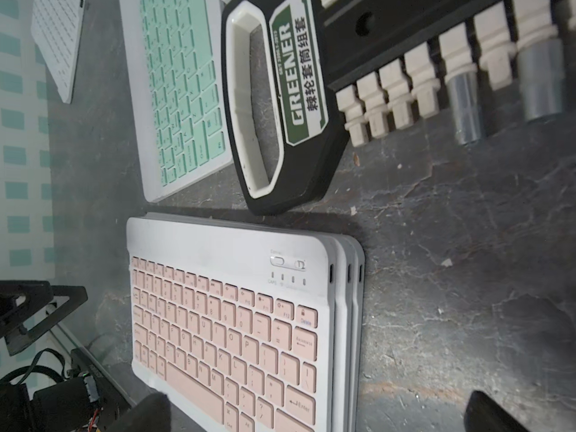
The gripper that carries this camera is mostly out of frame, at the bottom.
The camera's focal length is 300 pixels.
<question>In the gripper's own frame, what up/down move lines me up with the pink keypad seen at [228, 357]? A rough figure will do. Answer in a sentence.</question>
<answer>Move 3 inches down.</answer>
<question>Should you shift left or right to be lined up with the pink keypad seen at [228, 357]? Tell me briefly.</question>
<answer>Hmm, left.</answer>
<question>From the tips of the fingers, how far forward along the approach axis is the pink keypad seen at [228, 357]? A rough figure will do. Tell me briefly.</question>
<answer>Something like 4 inches.</answer>
